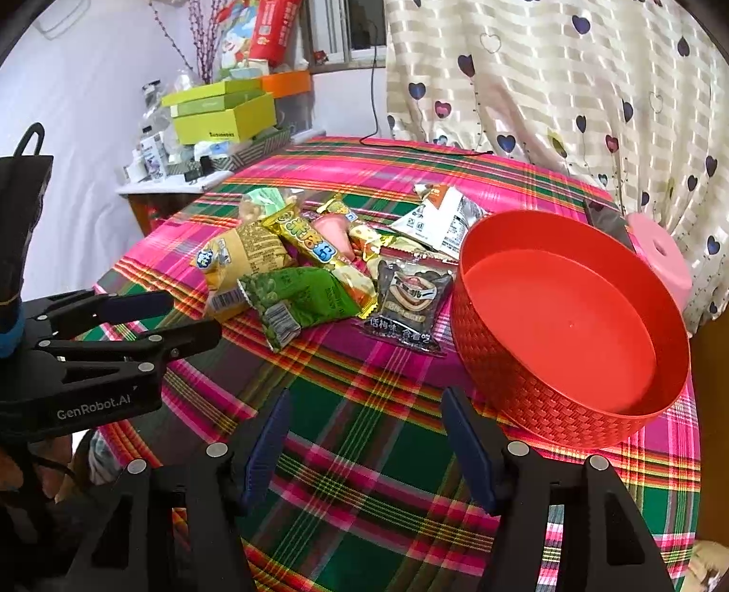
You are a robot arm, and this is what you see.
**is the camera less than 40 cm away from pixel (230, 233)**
Yes

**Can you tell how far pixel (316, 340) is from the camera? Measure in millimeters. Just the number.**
220

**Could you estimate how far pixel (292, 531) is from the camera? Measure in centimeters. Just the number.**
12.0

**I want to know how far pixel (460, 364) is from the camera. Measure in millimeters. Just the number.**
195

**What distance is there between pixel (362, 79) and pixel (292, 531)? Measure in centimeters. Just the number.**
96.9

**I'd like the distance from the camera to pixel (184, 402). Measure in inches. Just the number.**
7.2

